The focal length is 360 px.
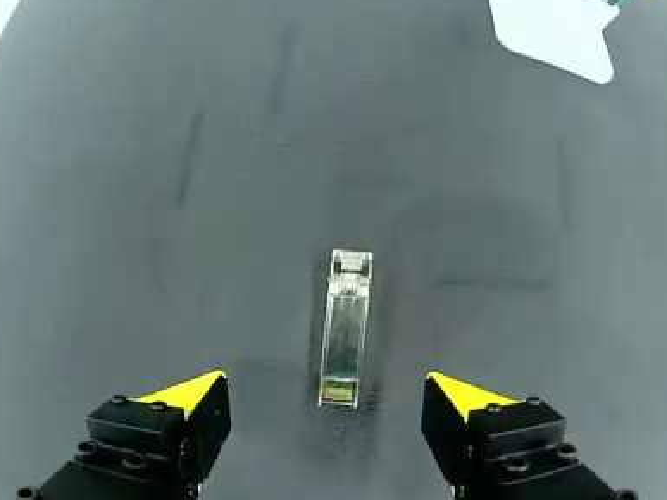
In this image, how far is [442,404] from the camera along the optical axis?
9.5cm

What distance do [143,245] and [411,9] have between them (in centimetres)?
16.4

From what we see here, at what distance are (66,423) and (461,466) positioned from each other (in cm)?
16.1

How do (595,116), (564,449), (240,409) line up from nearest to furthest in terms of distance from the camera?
(564,449) < (240,409) < (595,116)

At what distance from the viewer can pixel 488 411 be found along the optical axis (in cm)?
7.8

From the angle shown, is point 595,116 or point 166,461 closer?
point 166,461

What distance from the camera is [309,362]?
0.13 metres

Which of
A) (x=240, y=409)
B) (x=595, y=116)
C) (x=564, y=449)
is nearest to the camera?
(x=564, y=449)

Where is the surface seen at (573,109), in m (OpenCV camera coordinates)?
(0.124, -0.072, 0.148)

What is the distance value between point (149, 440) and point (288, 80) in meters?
0.14

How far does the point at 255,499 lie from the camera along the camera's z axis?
12.0 cm

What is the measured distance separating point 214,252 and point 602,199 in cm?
18.0

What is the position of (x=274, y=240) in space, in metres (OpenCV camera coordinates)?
(-0.022, -0.003, 0.133)

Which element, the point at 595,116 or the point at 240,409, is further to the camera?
the point at 595,116

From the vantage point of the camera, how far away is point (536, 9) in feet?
0.48

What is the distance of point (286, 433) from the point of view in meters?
0.12

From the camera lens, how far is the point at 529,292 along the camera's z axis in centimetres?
13.5

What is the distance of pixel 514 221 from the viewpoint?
5.45 inches

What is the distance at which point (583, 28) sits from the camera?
148 millimetres

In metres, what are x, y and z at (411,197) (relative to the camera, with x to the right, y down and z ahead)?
(0.030, -0.020, 0.137)

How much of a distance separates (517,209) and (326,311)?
0.09 m
